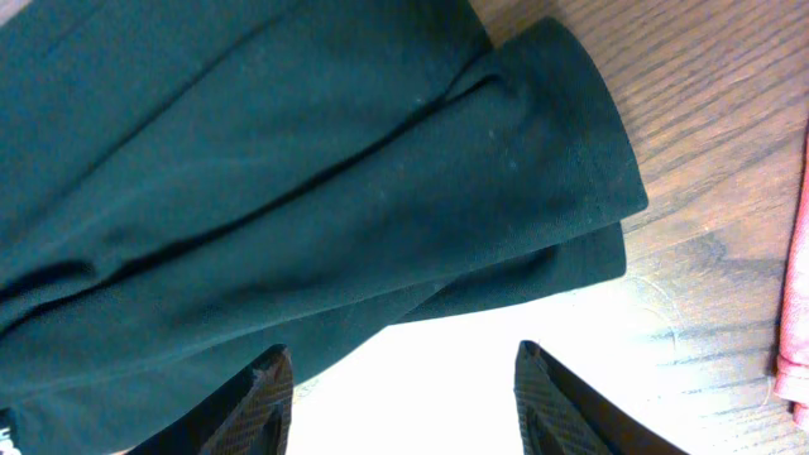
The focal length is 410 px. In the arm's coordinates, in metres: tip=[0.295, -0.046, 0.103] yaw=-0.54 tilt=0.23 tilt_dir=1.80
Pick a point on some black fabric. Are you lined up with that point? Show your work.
Black fabric: pixel (301, 175)
Going straight down, the gripper lands at: (439, 238)
Offset right in the picture ≈ -0.071 m
Offset up in the picture ≈ 0.030 m
Picture right, in the arm's axes = (cos(yaw), sin(yaw)) = (cos(-0.54), sin(-0.54)) = (0.858, -0.514)
Picture up, in the arm's axes = (-sin(yaw), cos(yaw)) = (0.514, 0.858)
Move = offset right · picture right + offset up · picture up = -0.071 · (0.858, -0.514) + 0.030 · (0.514, 0.858) = (-0.045, 0.062) m
Target = tip + move = (0.295, -0.046) + (-0.045, 0.062) = (0.250, 0.016) m
Length of the move = √((-0.045)² + 0.062²) = 0.077 m
Lined up (within 0.02 m)? 0.077 ≥ 0.02, so no
